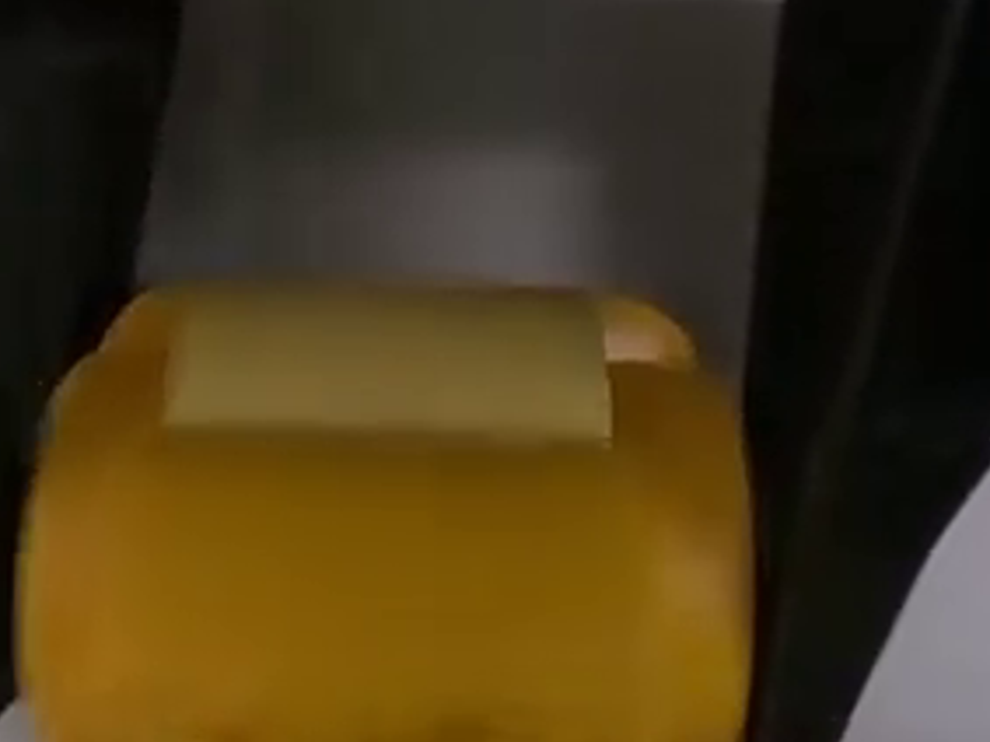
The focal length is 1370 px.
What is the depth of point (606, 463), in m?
0.09
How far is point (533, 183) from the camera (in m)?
0.14
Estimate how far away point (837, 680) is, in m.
0.10
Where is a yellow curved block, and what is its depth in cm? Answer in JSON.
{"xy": [390, 565], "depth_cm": 8.7}
